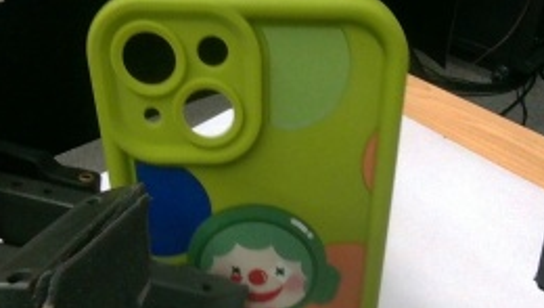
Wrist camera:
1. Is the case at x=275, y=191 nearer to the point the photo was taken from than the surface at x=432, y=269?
yes
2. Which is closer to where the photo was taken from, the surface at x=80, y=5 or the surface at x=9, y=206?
the surface at x=9, y=206
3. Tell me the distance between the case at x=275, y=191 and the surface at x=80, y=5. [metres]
1.116 meters
